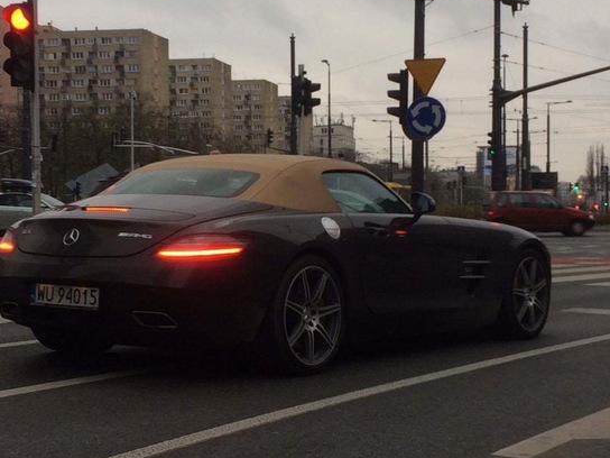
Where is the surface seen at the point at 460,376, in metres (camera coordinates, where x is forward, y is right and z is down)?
(5.93, 0.93, 0.89)

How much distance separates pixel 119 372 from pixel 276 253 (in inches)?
49.6

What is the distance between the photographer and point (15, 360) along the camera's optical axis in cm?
622

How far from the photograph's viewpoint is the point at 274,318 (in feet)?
18.0

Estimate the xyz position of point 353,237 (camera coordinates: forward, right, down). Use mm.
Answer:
(6098, 302, 52)

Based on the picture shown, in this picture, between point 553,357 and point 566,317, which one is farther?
point 566,317

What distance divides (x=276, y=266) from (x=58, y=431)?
1631mm

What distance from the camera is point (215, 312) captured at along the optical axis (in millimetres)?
5247

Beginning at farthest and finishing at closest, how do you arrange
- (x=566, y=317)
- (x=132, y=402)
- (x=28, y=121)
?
(x=28, y=121) → (x=566, y=317) → (x=132, y=402)

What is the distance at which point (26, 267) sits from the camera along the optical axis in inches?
220

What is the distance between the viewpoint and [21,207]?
3042cm

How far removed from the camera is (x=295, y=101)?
26.2 meters

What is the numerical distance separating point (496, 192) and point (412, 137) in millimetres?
20375

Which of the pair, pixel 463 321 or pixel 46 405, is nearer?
pixel 46 405

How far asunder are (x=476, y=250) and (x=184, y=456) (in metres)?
3.67

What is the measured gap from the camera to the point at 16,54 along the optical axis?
509 inches

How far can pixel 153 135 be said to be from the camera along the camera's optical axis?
7967cm

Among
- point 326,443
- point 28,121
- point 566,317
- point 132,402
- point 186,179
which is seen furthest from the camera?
point 28,121

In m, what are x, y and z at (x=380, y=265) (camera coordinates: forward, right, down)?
(6.28, 0.48, 0.23)

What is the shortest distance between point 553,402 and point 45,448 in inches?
105

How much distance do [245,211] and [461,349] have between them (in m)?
2.28

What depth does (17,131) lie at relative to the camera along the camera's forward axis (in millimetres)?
76403

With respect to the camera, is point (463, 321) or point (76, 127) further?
point (76, 127)
